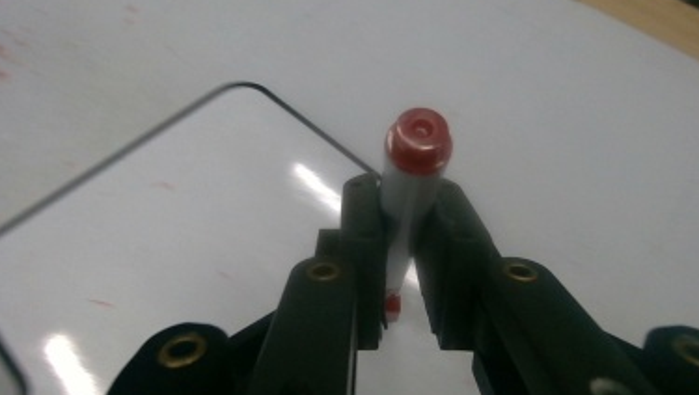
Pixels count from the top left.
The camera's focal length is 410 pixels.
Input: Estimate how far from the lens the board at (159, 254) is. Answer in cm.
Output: 17.9
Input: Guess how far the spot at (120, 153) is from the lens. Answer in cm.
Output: 20.9
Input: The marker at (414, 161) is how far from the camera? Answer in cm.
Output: 7.6
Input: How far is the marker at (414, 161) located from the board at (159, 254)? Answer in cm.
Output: 14.4
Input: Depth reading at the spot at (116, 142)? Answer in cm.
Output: 21.2
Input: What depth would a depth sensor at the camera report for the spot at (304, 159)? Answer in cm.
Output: 20.6
